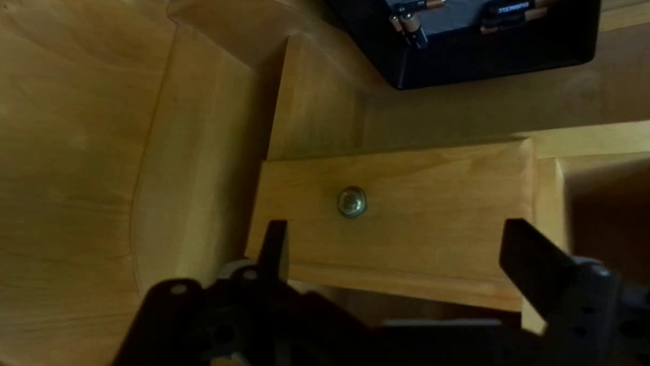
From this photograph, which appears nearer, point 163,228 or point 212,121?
point 163,228

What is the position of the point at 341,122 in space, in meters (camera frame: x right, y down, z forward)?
(0.018, -0.066, 0.436)

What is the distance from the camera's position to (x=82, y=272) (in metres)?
0.321

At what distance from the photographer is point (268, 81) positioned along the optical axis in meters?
0.488

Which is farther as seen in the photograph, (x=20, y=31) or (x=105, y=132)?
(x=105, y=132)

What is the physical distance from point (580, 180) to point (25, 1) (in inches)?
16.19

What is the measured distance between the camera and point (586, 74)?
0.356 meters

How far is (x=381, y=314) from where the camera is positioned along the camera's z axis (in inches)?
15.81

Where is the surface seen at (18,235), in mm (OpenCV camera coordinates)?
(-222, 38, 288)

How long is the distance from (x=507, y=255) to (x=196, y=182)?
0.321 metres

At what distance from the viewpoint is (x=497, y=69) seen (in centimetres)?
34.9

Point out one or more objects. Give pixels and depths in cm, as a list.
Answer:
- round metal knob (352, 202): 25.8 cm
- black tray (494, 66): 35.1 cm

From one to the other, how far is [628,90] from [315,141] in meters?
0.272

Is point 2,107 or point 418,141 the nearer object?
point 2,107

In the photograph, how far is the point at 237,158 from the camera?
1.470 feet

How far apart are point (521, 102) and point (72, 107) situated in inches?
15.65

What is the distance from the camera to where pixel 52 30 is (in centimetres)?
31.1

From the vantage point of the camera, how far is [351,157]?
28.5 centimetres
